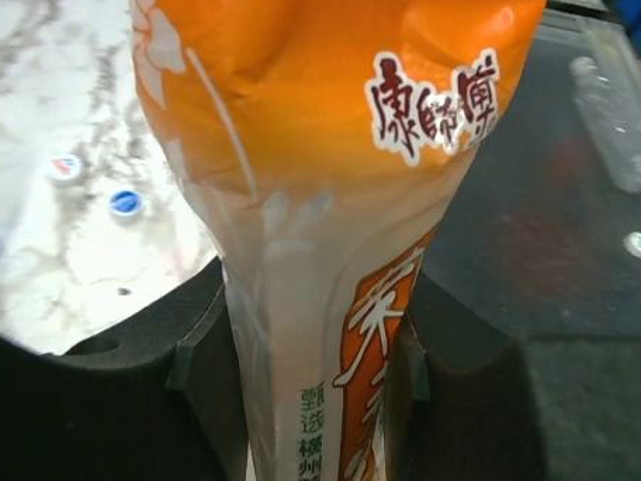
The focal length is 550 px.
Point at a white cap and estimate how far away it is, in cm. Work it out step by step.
Position in the image: (125, 204)
Edges: (125, 189), (125, 224)
Span in the image = 224 - 189 = 35 px
Physical span ≈ 3.4 cm
Distance = focal length * physical span / span in the image = 550 * 3.4 / 35 = 53.4 cm
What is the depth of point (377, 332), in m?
0.084
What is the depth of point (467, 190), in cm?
67.2
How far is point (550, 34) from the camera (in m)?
0.919
